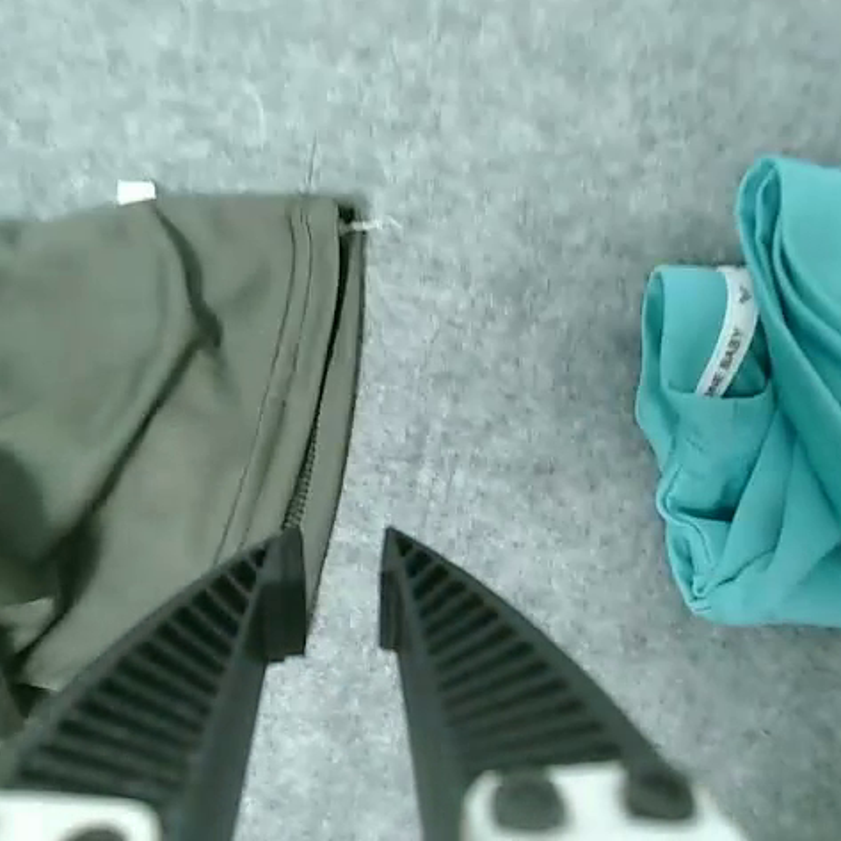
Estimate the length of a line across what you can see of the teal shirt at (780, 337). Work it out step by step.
Actual size ≈ 13.9 cm
Edges: (780, 159), (780, 621)
Size in the image = 621 − 159 = 462 px
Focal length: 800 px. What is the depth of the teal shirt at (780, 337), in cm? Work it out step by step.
Distance = focal length × actual size ÷ size in the image = 800 × 13.9 ÷ 462 = 24.1 cm
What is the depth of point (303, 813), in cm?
28.0
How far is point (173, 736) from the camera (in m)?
0.09
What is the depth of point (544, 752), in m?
0.08
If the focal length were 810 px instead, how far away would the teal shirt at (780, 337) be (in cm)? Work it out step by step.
Distance = focal length × actual size ÷ size in the image = 810 × 13.9 ÷ 462 = 24.4 cm
